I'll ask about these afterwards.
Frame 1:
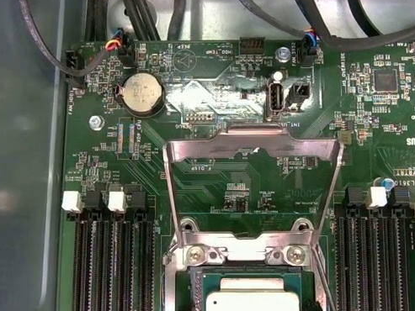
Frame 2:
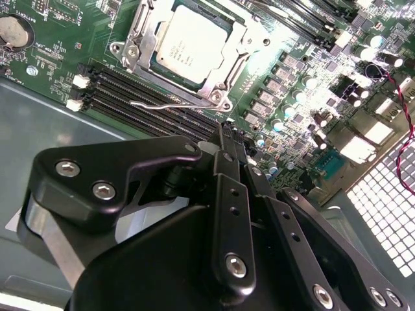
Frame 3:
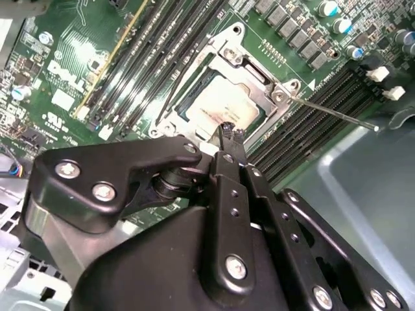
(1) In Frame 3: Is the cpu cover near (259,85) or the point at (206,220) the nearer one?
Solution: the point at (206,220)
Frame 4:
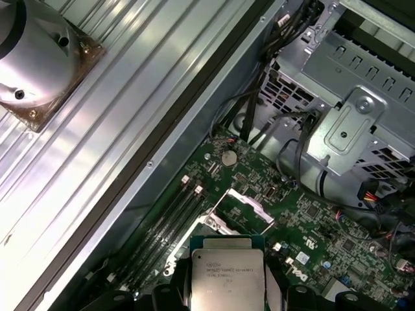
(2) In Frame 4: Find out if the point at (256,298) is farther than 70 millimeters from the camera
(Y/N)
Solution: Y
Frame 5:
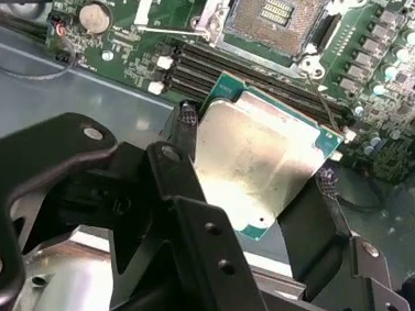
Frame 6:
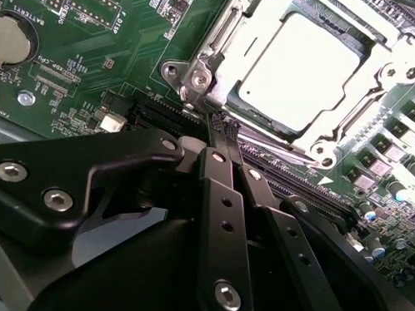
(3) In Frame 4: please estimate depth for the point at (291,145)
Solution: 343 millimeters
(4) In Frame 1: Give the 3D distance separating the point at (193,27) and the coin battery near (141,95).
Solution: 57 millimeters
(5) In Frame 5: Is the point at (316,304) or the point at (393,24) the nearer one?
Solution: the point at (316,304)
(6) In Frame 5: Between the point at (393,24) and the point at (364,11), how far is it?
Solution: 23 millimeters
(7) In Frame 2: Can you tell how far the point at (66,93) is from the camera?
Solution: 206 millimeters
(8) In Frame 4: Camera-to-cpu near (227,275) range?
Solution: 149 millimeters
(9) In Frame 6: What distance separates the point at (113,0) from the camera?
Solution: 131 millimeters
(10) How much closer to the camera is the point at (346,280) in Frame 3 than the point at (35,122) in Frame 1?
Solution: 61 millimeters
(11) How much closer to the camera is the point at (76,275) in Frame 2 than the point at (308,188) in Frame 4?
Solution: 256 millimeters
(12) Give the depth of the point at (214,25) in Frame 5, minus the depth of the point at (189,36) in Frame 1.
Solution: 106 millimeters
